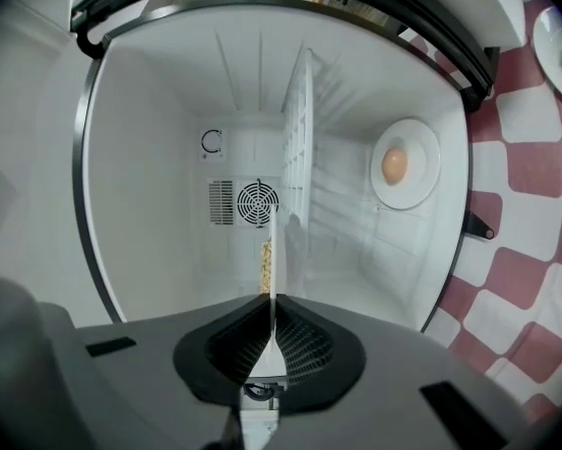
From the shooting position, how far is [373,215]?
316 mm

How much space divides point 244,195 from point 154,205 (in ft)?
0.51

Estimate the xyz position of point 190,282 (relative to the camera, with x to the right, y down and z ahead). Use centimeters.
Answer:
(-17.8, 11.6, 26.8)

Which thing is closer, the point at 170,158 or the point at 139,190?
the point at 139,190

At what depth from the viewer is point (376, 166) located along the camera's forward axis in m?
0.28

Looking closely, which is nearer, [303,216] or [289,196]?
[303,216]

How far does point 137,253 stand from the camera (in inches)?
5.36

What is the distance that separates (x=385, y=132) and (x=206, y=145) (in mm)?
347

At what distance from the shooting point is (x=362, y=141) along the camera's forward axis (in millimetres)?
298

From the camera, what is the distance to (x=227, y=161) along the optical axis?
272 mm

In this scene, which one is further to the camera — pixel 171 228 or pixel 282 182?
pixel 282 182

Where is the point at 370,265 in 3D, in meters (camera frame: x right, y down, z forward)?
(0.205, 0.093, 0.321)

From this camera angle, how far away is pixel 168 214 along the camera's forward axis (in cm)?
20.0

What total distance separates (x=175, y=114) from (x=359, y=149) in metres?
0.36

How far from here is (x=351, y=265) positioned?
36.1cm

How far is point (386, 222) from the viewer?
0.28 m

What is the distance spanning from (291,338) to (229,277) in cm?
27.7
